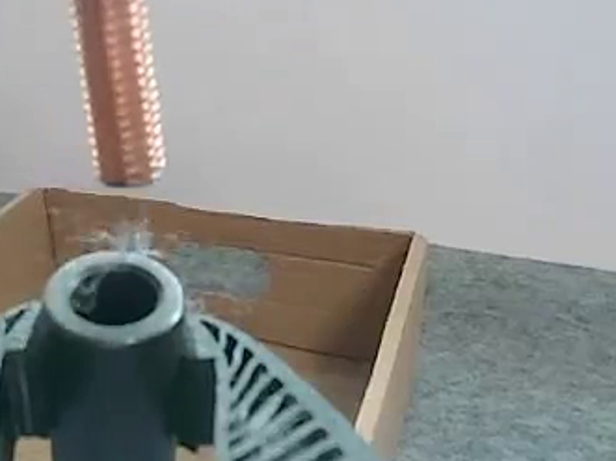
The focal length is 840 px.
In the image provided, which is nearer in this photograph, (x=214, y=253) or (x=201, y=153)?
(x=214, y=253)

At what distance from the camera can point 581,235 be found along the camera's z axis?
45.9cm

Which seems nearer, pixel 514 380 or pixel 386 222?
pixel 514 380

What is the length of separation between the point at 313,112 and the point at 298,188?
4.8cm

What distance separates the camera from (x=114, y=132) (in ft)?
0.319

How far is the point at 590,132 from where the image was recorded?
17.07 inches

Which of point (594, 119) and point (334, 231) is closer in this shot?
point (334, 231)

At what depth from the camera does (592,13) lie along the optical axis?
1.340ft

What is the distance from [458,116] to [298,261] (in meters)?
0.128

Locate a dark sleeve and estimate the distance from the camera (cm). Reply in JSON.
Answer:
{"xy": [112, 381], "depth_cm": 10.8}

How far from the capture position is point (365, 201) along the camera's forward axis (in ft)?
1.581

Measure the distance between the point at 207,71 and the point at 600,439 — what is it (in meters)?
0.265

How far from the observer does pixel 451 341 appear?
1.324 feet

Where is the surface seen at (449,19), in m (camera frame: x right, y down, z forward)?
(0.069, -0.104, 0.425)

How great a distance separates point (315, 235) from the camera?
37.3cm

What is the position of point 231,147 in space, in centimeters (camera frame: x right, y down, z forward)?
(-4.4, -4.8, 48.8)

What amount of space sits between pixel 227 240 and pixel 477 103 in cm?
15.0

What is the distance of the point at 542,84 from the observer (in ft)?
1.406

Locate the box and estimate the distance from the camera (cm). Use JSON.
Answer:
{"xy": [389, 322], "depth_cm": 29.3}
